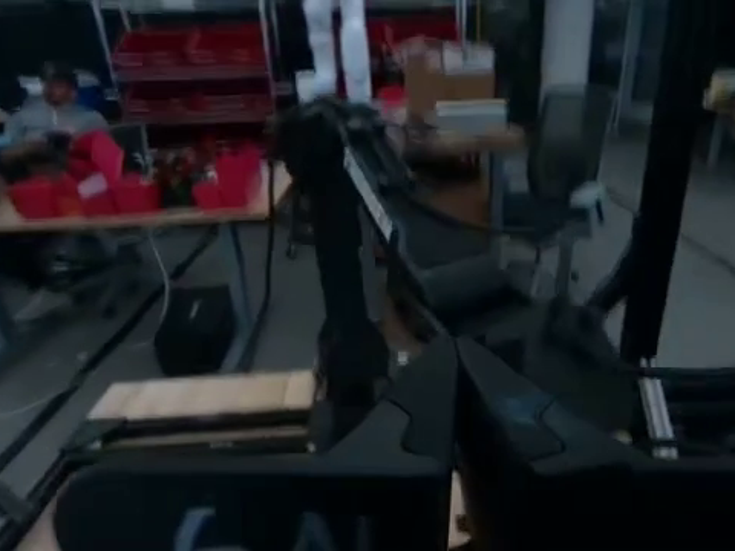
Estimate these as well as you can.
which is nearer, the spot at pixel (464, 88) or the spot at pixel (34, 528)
The spot at pixel (34, 528).
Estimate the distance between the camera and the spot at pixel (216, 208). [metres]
2.01 m.
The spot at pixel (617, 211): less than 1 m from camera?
No.
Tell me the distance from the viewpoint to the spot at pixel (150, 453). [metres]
0.66 m.
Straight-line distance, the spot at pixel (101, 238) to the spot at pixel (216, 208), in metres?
1.39 m.
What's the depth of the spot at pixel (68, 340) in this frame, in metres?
2.75 m.
